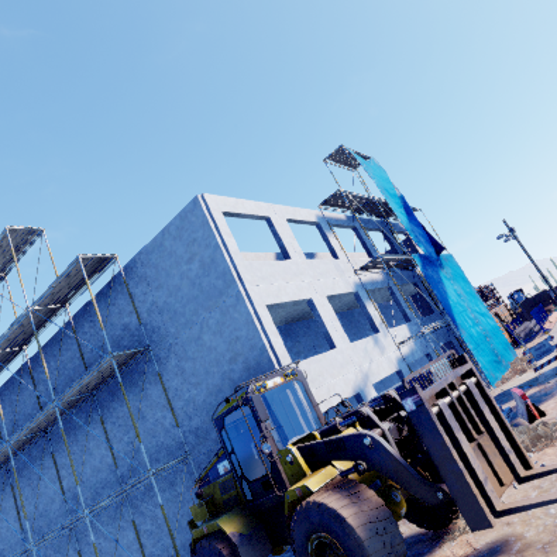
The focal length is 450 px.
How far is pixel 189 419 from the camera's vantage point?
17.5m

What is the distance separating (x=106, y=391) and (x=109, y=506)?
4.26 meters

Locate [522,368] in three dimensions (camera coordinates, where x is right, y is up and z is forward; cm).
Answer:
(1211, -442, 2161)

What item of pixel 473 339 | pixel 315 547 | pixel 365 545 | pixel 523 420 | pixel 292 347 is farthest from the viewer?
pixel 473 339

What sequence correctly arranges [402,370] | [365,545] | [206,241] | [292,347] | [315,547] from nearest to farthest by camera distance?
1. [365,545]
2. [315,547]
3. [206,241]
4. [402,370]
5. [292,347]

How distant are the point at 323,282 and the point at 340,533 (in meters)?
12.8

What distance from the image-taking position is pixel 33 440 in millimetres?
24074

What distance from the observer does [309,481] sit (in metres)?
8.34

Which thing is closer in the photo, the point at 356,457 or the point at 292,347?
the point at 356,457

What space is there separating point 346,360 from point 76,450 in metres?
12.7

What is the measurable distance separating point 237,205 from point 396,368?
998 centimetres

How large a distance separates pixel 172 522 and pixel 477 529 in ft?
46.7

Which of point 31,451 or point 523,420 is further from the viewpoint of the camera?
point 31,451

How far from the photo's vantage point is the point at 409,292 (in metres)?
34.3

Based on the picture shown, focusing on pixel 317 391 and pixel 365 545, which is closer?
pixel 365 545

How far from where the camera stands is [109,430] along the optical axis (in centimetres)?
2039

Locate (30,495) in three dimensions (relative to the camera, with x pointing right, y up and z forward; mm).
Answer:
(-11439, -10011, 24253)

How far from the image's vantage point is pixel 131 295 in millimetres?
18405

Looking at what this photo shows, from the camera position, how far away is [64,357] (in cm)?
2237

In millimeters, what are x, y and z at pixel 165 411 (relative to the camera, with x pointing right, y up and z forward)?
(-4065, -4830, 18240)

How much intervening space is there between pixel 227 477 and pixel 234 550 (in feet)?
5.47

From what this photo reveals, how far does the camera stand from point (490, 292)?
40553 millimetres

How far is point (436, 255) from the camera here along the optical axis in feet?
84.9
